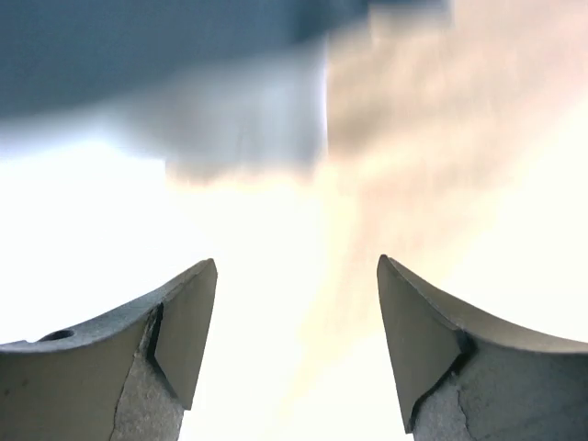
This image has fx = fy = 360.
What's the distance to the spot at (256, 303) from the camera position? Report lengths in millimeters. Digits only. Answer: 238
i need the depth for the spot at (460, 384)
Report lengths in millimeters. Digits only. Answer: 74
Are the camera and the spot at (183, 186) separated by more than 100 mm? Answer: Yes
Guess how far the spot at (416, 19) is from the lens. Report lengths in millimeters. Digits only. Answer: 158
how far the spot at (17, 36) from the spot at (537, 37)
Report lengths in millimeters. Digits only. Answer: 235
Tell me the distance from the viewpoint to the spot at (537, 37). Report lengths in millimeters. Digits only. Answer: 161
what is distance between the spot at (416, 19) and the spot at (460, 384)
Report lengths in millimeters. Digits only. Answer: 150
